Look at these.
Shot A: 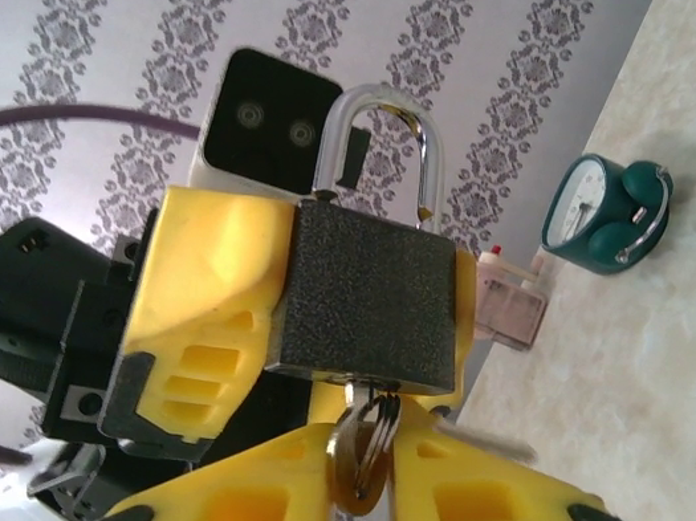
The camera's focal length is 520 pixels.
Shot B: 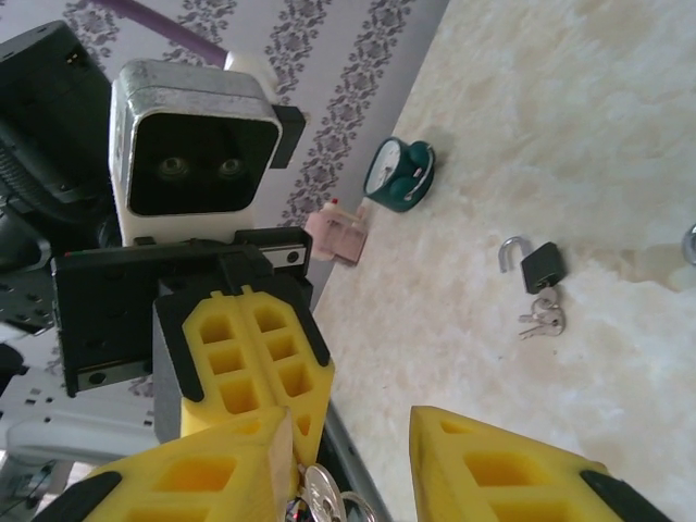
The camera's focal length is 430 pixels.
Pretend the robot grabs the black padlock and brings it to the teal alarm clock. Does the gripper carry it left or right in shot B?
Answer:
left
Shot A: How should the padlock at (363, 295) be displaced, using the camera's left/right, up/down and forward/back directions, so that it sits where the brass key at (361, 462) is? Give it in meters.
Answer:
left by 0.000 m, down by 0.027 m, back by 0.002 m
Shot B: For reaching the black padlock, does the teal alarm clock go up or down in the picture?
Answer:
down
